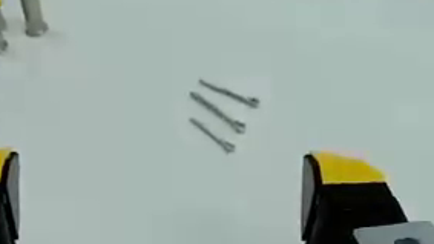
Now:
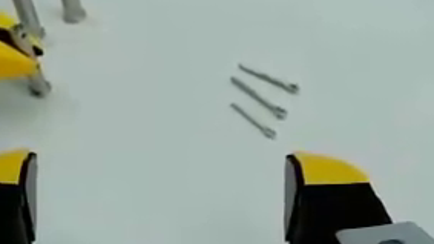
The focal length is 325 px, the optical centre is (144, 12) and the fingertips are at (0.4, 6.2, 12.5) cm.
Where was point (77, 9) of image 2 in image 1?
[39, 23]
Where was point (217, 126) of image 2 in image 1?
[176, 140]
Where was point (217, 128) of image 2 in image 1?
[176, 142]
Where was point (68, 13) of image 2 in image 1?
[30, 26]
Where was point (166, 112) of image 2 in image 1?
[125, 126]
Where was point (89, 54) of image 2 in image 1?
[51, 67]
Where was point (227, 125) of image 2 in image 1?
[187, 140]
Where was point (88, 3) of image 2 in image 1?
[49, 17]
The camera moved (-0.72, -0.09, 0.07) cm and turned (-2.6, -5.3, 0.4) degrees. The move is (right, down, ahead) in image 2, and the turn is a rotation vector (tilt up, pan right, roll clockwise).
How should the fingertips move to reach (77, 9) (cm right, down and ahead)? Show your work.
Match in image 1: (39, 23)
Lens distortion: small
With the camera's turn undone = (39, 23) rotated by (2.6, 5.3, -0.4) degrees = (71, 9)
Disparity in x = 71 − 77 = -6 px, too small to triangulate
Depth ≈ 33.7 cm
Right of the camera ≈ -7.1 cm
Down from the camera ≈ -0.2 cm
Offset = (right, down, depth) − fingertips = (-7.1, -0.2, 33.7) − (0.4, 6.2, 12.5) = (-7.5, -6.4, 21.2) cm
Is that point where the fingertips would close? no
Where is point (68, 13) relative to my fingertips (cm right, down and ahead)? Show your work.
Match in image 1: (30, 26)
Lens distortion: small
With the camera's turn undone = (30, 26) rotated by (2.6, 5.3, -0.4) degrees = (63, 12)
Disparity in x = 63 − 68 = -5 px, too small to triangulate
Depth ≈ 33.6 cm
Right of the camera ≈ -8.1 cm
Down from the camera ≈ 0.1 cm
Offset = (right, down, depth) − fingertips = (-8.1, 0.1, 33.6) − (0.4, 6.2, 12.5) = (-8.5, -6.1, 21.1) cm
Is that point where the fingertips would close? no
